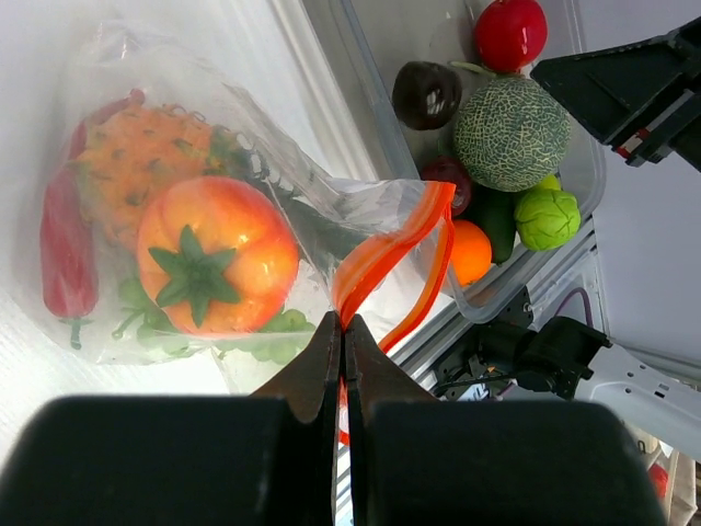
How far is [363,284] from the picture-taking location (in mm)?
141

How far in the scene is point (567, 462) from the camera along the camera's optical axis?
3.1 cm

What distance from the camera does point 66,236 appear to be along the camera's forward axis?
29.2cm

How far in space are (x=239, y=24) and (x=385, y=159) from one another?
187 millimetres

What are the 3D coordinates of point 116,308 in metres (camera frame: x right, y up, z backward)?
(-0.172, -0.030, -0.309)

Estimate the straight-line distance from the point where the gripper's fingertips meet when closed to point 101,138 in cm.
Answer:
24.8

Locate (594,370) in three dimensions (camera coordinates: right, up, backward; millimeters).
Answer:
(259, -111, -452)

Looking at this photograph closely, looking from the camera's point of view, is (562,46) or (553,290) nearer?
(562,46)

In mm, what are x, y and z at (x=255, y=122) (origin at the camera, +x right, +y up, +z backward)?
(-83, 125, -368)

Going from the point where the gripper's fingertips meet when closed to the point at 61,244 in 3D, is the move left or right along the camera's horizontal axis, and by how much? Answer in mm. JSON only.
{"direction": "left", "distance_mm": 199}

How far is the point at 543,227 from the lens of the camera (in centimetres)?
45.9

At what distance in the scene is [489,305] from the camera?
461 mm

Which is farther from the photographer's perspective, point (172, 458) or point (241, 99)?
point (241, 99)

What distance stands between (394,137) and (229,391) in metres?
0.27

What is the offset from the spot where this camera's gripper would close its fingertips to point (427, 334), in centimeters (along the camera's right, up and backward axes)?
(9.6, -6.5, -38.5)

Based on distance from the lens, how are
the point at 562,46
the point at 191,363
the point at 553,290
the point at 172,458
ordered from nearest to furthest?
the point at 172,458 < the point at 191,363 < the point at 562,46 < the point at 553,290

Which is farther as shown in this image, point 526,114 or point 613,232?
point 613,232

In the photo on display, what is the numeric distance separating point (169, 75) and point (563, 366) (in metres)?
0.47

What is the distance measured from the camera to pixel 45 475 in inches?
1.19

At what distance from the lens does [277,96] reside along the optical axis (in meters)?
0.38

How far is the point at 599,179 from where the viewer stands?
550mm

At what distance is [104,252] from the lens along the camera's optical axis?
289 mm

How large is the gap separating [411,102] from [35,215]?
0.31m

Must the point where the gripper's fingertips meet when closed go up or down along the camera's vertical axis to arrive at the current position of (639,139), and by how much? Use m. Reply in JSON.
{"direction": "up", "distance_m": 0.100}

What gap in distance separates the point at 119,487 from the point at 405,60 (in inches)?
19.28

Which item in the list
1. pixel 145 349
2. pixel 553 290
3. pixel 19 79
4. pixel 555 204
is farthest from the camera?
pixel 553 290

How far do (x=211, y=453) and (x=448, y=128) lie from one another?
513 mm
